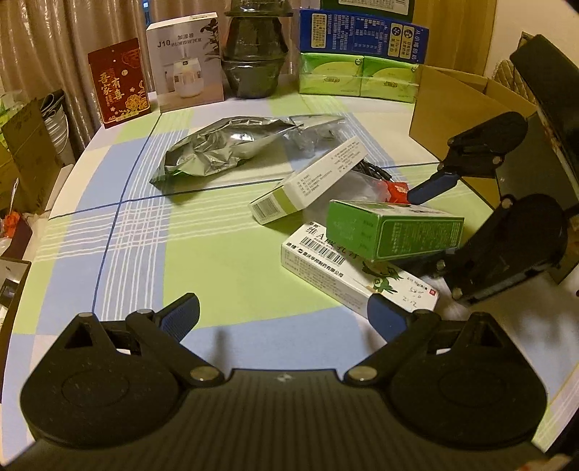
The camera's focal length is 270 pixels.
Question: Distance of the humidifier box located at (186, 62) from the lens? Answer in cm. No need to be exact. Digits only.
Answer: 41

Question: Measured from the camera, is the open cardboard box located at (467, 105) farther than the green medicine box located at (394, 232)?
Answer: yep

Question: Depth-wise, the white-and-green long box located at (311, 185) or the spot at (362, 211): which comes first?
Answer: spot at (362, 211)

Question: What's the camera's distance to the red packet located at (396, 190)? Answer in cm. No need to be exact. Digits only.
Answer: 26

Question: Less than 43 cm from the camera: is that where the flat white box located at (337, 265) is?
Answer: yep

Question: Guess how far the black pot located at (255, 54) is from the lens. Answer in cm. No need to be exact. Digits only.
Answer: 42

